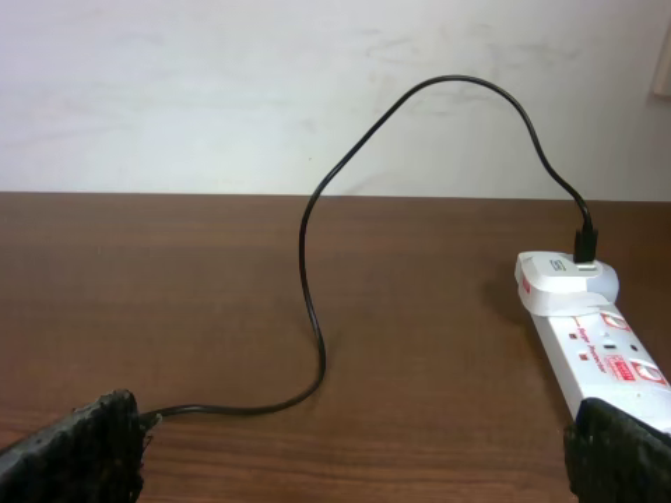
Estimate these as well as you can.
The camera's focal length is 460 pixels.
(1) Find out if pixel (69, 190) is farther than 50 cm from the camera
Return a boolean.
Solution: True
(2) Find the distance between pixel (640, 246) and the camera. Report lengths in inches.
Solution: Approximately 19.3 in.
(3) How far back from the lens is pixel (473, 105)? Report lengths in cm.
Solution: That's 55.3 cm.
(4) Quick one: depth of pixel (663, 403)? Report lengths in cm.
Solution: It's about 26.9 cm away.
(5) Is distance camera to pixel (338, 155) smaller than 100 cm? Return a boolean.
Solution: True
